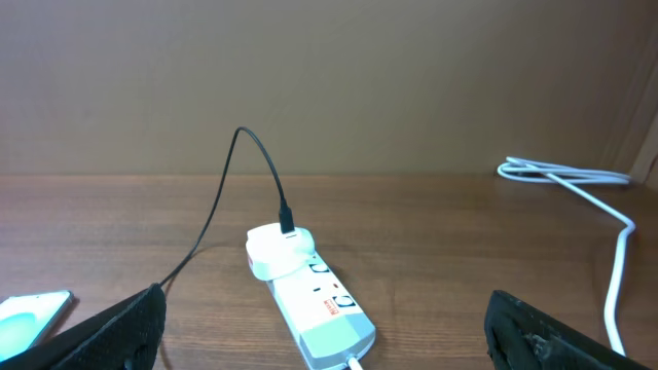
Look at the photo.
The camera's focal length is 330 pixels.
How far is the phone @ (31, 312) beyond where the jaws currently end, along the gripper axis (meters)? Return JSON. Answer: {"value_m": 0.172}
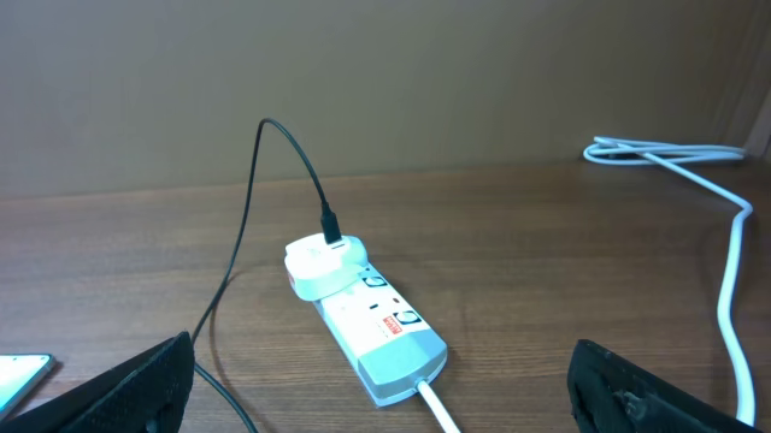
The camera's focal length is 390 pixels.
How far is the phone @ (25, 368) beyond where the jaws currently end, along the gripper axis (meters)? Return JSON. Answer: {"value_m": 0.161}
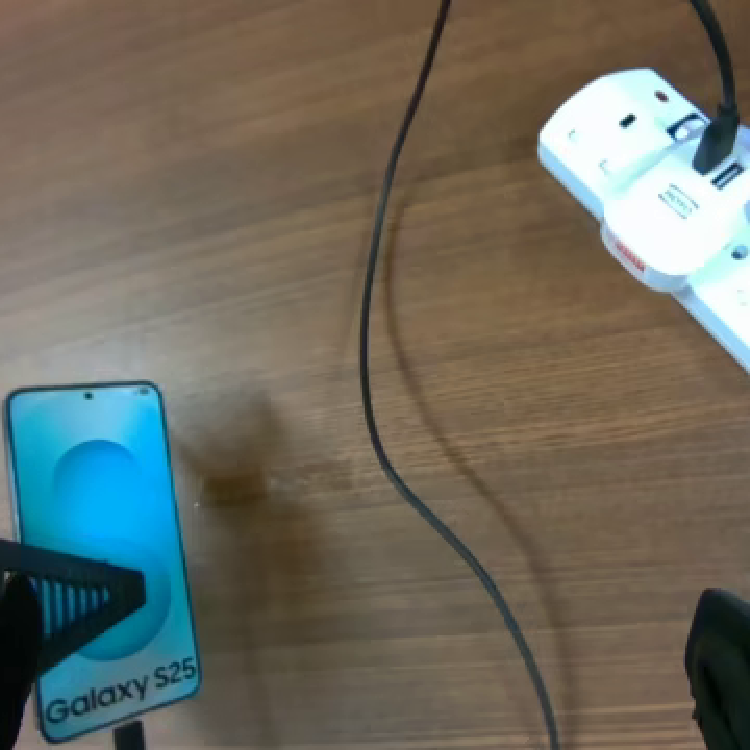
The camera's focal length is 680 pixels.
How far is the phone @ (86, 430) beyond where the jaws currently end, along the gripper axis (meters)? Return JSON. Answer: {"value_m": 0.174}
